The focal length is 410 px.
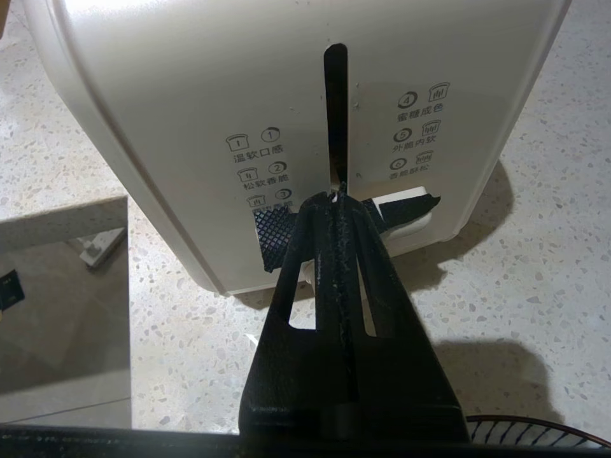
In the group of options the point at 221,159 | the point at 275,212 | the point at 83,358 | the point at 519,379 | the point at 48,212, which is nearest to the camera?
the point at 221,159

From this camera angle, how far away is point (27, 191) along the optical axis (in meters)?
0.260

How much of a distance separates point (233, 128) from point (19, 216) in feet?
0.734

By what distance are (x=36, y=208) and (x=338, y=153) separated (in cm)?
22.7

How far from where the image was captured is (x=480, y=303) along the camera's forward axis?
0.213 m

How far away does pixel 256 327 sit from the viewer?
21.3 cm

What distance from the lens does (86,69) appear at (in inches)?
3.30

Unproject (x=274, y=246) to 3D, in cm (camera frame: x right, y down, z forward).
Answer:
(-1.0, 0.6, 13.6)

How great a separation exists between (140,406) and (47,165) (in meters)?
0.175

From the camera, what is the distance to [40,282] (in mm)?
1230

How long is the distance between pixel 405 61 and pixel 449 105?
0.022 m

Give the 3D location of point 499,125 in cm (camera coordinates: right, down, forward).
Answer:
(5.7, -3.0, 12.2)

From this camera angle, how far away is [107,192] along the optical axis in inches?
10.15

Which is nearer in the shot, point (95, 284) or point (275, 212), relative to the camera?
point (275, 212)

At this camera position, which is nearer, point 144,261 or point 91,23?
point 91,23

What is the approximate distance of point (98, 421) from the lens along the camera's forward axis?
40.61 inches

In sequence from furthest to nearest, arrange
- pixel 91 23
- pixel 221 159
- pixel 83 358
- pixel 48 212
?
1. pixel 83 358
2. pixel 48 212
3. pixel 221 159
4. pixel 91 23

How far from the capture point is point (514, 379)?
0.196 meters

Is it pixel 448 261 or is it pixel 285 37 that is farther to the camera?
pixel 448 261

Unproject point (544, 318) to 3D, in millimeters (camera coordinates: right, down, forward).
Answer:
(119, 45, 209)

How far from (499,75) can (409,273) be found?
0.131 m

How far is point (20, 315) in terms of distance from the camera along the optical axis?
118.3cm
